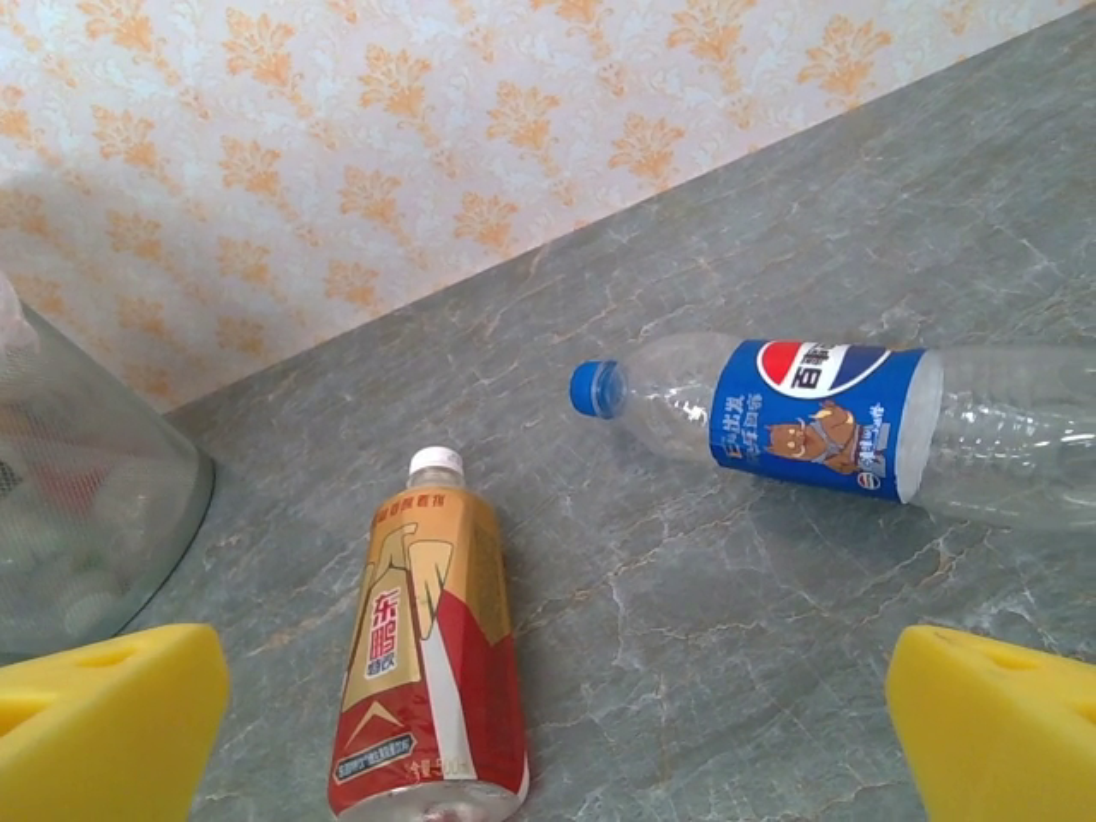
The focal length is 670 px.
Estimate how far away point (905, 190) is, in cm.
39.1
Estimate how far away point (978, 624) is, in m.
0.233
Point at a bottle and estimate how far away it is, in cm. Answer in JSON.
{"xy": [980, 435], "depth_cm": 22.6}
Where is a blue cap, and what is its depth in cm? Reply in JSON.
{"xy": [591, 401], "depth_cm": 34.8}
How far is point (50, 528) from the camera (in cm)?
44.2
